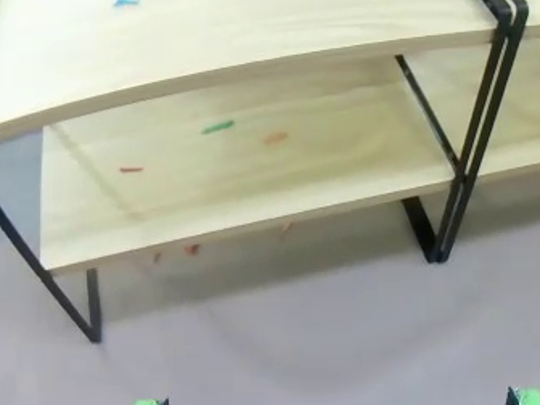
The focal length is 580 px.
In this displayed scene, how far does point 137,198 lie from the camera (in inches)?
21.57

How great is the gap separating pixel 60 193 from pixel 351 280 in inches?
13.14

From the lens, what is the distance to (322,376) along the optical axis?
0.60 metres

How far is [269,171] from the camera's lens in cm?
55.6

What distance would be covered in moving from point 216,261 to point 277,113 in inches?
7.75

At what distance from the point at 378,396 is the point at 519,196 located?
327 millimetres

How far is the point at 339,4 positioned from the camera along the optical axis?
0.41 meters

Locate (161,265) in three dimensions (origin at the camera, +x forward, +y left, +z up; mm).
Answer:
(689, 131, -74)

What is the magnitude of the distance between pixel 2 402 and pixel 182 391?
0.719 ft

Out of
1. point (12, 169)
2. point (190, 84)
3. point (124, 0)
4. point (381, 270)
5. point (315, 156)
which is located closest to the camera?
point (190, 84)

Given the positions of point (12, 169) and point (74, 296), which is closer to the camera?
point (74, 296)

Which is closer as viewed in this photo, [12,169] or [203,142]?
[203,142]

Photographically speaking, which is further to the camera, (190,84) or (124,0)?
(124,0)

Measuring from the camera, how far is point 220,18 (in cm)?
40.8

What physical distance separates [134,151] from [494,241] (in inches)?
17.03

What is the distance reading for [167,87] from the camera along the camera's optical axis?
381 mm

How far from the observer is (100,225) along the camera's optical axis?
533mm

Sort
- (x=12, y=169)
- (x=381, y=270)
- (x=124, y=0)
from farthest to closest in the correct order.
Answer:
(x=12, y=169) > (x=381, y=270) > (x=124, y=0)

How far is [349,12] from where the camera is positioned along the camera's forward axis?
40.4 centimetres

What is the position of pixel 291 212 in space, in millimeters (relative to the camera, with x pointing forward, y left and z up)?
(527, -19, -9)

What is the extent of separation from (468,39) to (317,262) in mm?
351

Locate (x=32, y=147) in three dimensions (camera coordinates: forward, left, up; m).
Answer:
(1.849, 0.795, 0.195)

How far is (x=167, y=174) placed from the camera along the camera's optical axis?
0.56 metres
